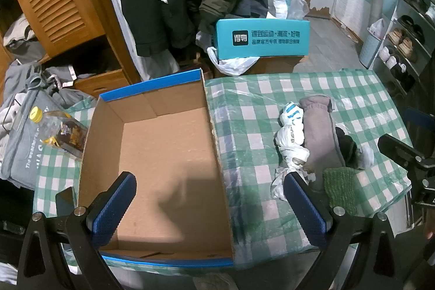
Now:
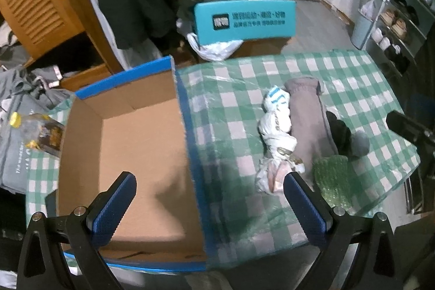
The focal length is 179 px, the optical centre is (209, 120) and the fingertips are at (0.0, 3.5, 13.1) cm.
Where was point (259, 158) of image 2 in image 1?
[275, 168]
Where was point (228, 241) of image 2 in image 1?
[245, 242]
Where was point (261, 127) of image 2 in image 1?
[278, 139]
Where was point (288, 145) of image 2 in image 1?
[301, 156]
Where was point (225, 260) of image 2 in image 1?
[241, 261]
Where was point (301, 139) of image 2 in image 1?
[313, 151]
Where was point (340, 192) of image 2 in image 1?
[346, 201]
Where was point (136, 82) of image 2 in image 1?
[164, 90]
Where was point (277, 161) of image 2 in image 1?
[292, 170]
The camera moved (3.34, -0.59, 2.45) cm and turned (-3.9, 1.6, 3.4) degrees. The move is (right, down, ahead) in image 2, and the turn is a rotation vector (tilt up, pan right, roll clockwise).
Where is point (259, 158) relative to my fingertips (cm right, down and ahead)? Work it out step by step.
Match in image 1: (275, 168)
Lens distortion: too large to triangulate
Estimated depth ≈ 30.4 cm
Right of the camera ≈ 8.9 cm
Down from the camera ≈ 6.7 cm
Offset = (right, down, depth) − fingertips = (8.9, 6.7, 30.4) − (0.0, 3.5, 13.1) = (8.9, 3.2, 17.3) cm
Is that point where the fingertips would close? no
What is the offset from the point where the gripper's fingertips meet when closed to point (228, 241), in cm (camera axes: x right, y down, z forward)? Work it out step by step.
Match in image 1: (245, 242)
Lens distortion: too large to triangulate
Estimated depth ≈ 23.0 cm
Right of the camera ≈ 3.1 cm
Down from the camera ≈ 18.5 cm
Offset = (right, down, depth) − fingertips = (3.1, 18.5, 23.0) − (0.0, 3.5, 13.1) = (3.1, 15.0, 9.9) cm
Is that point where the fingertips would close? no
